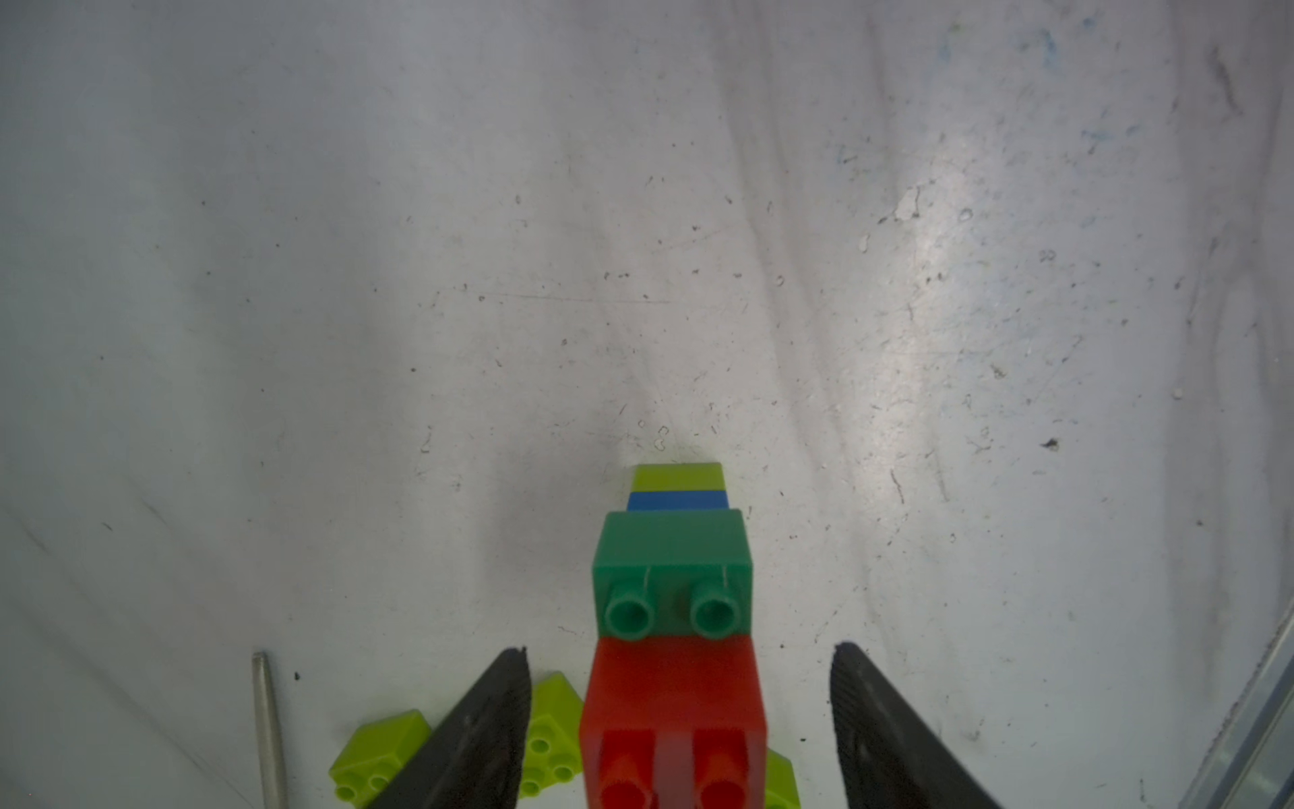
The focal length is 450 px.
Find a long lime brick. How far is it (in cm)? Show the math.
Location: (654, 476)
Endpoints: (634, 478), (723, 476)
Size in the image = √((723 − 634)² + (478 − 476)²) = 89 px
Real size ≈ 3.0 cm
Depth = focal length × real size / size in the image = 450 × 3.0 / 89 = 15.2 cm
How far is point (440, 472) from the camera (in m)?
0.16
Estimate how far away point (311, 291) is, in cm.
14.2
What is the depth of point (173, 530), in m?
0.17
